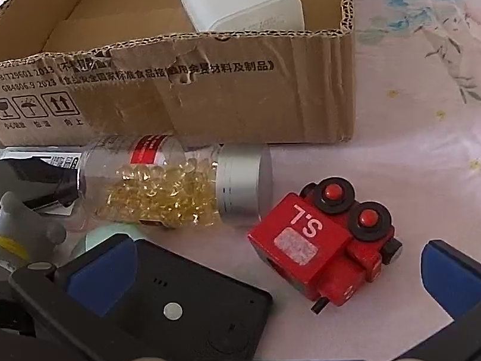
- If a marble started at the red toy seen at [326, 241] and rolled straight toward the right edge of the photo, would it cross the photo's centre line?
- no
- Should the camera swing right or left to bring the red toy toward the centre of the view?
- right
